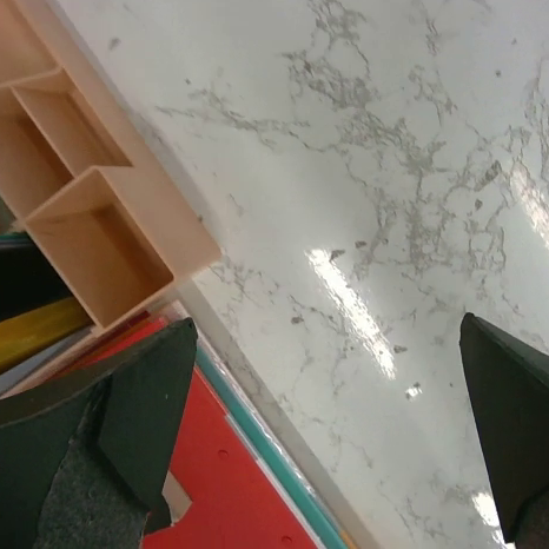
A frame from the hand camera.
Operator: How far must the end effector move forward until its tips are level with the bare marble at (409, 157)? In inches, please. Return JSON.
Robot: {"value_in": 7.8}
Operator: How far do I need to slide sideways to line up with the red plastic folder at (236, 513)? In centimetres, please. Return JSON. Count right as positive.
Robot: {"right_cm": -7.3}
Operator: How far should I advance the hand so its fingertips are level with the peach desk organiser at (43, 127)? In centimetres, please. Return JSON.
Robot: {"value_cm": 17.6}
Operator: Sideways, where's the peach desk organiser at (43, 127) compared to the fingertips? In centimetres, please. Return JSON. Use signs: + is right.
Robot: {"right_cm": -18.3}
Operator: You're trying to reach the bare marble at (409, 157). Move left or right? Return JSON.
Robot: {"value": "right"}
